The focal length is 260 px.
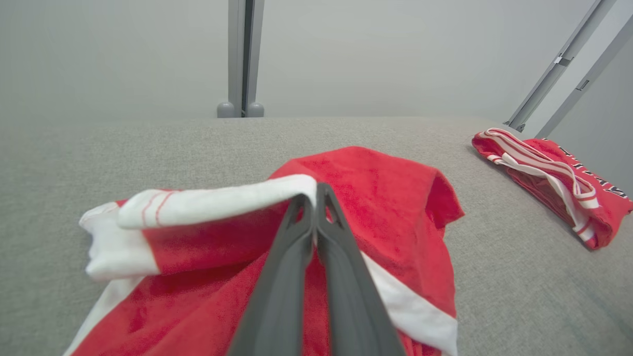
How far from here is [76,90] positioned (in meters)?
0.47

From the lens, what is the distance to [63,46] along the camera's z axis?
41.6cm

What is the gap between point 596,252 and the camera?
253mm

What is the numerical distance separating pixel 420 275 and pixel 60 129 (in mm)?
345

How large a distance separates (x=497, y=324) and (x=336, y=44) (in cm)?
58.5

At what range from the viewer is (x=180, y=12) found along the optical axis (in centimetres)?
44.4

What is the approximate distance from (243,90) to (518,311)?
2.010 ft

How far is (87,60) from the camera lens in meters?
0.44

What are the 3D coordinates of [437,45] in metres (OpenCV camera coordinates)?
(0.328, -0.358, 0.669)

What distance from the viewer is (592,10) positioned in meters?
0.71

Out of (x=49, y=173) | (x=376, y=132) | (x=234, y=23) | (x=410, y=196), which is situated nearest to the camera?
(x=410, y=196)

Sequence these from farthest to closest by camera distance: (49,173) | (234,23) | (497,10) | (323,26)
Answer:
(497,10) > (323,26) > (234,23) > (49,173)

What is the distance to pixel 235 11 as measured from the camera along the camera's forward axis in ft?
1.56

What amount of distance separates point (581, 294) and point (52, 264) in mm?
396

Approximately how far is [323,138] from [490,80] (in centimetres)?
81.3

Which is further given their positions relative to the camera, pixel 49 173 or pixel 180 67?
pixel 180 67

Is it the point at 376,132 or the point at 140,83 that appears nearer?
the point at 376,132

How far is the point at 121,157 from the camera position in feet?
0.74

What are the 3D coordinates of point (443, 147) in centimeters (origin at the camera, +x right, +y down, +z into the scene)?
(18.3, -4.5, 36.2)

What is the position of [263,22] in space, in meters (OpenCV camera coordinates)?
(-0.107, -0.313, 0.502)

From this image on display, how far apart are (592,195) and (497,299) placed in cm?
18.9

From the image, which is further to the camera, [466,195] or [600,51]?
[600,51]

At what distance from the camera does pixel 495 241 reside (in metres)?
0.23
